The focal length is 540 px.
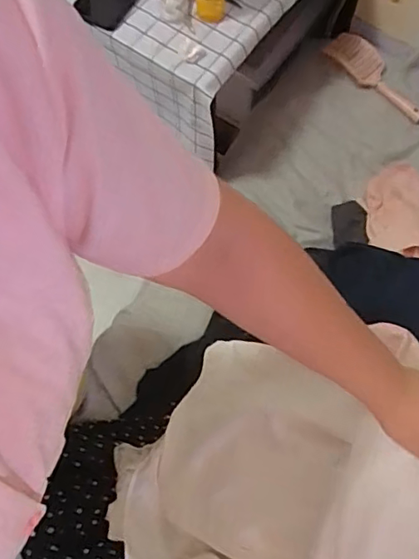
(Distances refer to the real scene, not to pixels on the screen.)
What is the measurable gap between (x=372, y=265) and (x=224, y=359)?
24.6 centimetres

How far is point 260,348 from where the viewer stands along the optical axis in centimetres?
72.4

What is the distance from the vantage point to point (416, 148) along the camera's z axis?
38.51 inches

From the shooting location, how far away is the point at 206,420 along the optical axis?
27.11 inches

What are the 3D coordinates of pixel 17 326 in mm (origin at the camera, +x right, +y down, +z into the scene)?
(-96, 24, 276)

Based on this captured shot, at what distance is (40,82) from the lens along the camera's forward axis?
21.2 cm

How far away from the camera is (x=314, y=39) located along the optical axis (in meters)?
1.11

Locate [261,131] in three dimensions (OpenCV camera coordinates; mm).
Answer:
(104, -287, 1039)

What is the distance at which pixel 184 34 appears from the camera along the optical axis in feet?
2.62

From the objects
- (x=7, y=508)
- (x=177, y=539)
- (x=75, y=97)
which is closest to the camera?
(x=75, y=97)

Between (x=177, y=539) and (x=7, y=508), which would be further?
(x=177, y=539)

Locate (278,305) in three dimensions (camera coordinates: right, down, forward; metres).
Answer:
(0.050, 0.019, 0.380)

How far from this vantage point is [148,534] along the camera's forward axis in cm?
70.1

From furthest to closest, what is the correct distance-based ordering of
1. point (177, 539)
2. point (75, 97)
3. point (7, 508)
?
point (177, 539) > point (7, 508) > point (75, 97)

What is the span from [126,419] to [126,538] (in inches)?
7.13

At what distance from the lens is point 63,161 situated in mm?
235

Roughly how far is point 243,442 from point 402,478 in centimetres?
19.6

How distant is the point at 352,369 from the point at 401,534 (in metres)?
0.17

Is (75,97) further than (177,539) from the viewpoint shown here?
No

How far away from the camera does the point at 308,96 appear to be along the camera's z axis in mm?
1017

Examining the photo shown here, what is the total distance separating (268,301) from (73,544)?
0.53 meters

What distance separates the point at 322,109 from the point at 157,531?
770 millimetres

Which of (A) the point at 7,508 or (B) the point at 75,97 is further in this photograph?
(A) the point at 7,508
